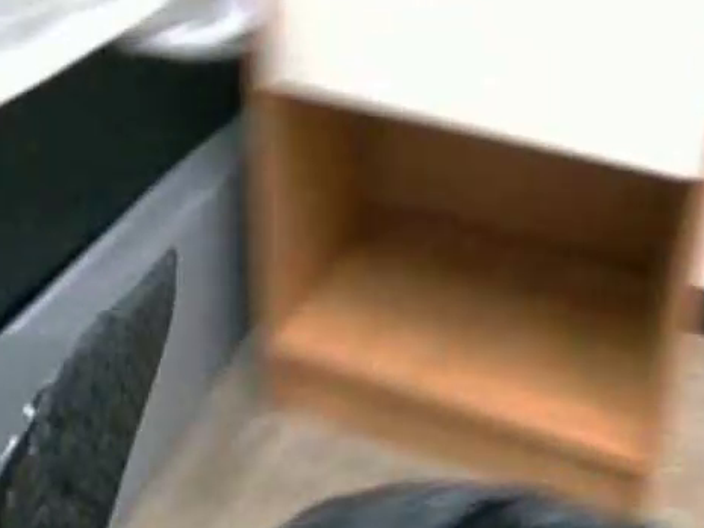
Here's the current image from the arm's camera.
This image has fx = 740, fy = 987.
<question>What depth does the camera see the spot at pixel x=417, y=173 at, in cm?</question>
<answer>96.8 cm</answer>
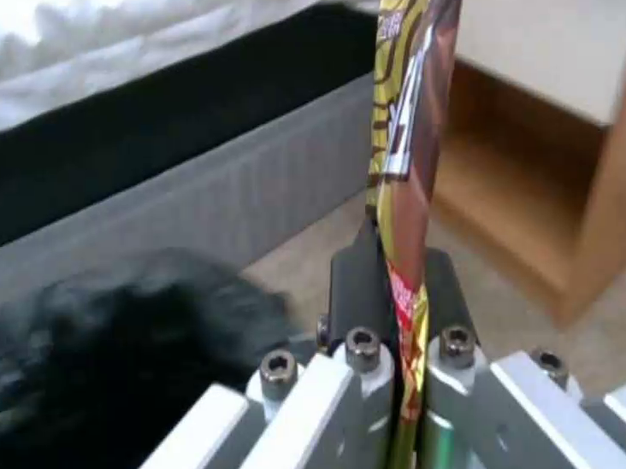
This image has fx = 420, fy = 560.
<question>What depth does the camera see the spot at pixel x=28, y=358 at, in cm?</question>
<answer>23.0 cm</answer>
